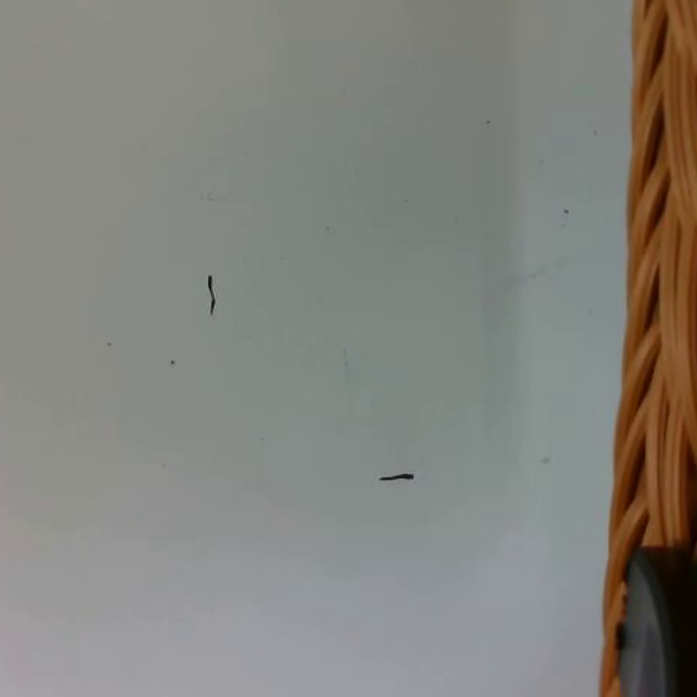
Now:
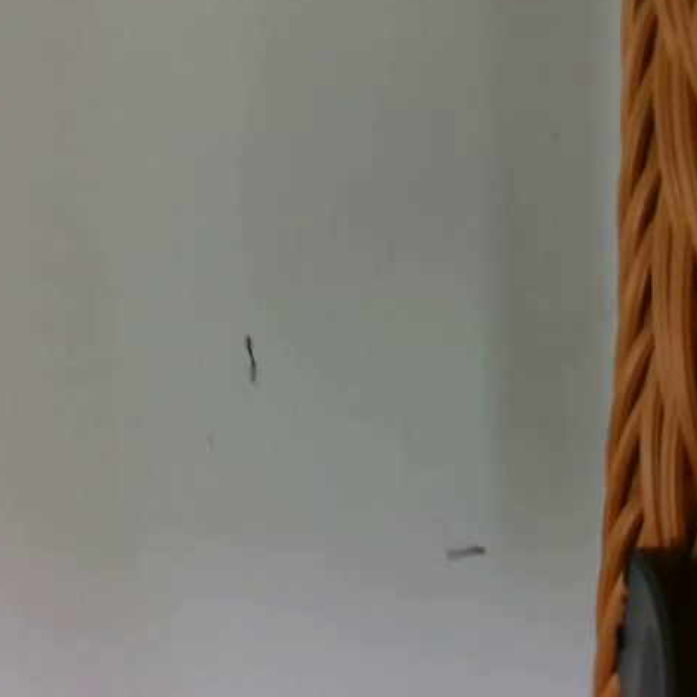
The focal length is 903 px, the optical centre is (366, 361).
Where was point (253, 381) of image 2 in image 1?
[212, 316]
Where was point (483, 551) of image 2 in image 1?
[412, 477]
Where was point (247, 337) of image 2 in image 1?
[209, 277]
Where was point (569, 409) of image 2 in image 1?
[492, 359]
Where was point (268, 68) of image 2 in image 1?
[232, 48]
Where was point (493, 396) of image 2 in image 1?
[425, 343]
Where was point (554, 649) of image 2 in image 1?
[476, 571]
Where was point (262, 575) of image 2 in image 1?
[216, 486]
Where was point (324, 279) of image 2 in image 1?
[277, 231]
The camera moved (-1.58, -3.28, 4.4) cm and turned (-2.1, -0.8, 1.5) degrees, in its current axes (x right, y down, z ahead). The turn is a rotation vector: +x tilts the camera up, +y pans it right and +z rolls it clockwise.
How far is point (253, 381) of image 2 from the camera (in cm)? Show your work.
In image 1: (212, 316)
Lens distortion: small
With the camera's turn undone = (212, 316) rotated by (2.1, 0.8, -1.5) degrees = (223, 287)
Parallax in y = 287 - 381 = -94 px
Pixels from centre = 287 - 361 = -74 px
Depth = (focal length * move down - pixels from centre * move ahead) / parallax = (903 * (-3.28) - (-74) * 4.4) / (-94) = (-2961.84 - (-325.6)) / (-94) = -2636.24 / (-94) = 28.0 cm
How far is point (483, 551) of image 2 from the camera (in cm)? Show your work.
In image 1: (412, 477)
Lens distortion: small
With the camera's turn undone = (412, 477) rotated by (2.1, 0.8, -1.5) degrees = (427, 442)
Parallax in y = 442 - 551 = -109 px
Pixels from centre = 442 - 361 = 81 px
Depth = (focal length * move down - pixels from centre * move ahead) / parallax = (903 * (-3.28) - 81 * 4.4) / (-109) = (-2961.84 - 356.4) / (-109) = -3318.24 / (-109) = 30.4 cm
